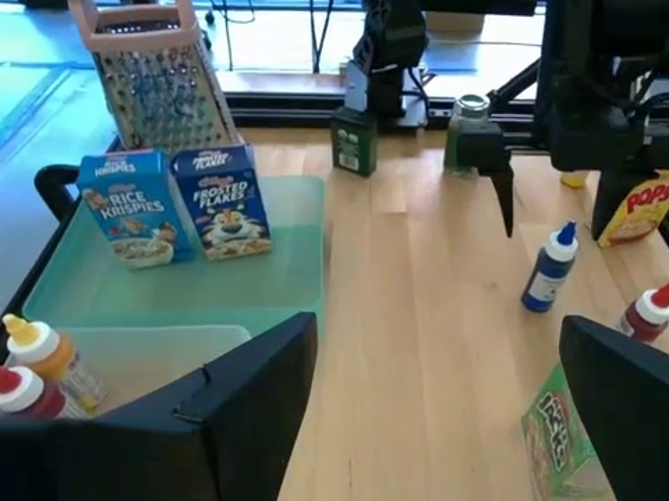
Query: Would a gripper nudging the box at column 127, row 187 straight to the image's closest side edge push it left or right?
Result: Left
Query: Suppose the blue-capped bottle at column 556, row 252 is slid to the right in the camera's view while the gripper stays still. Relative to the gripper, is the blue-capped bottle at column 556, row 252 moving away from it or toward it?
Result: Away from it
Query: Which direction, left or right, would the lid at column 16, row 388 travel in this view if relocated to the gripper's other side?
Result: Right
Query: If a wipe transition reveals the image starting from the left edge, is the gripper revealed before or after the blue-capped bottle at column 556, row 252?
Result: Before
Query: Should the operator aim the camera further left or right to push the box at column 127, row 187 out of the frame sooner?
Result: Right
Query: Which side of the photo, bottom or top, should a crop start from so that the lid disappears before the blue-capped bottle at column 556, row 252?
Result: Bottom
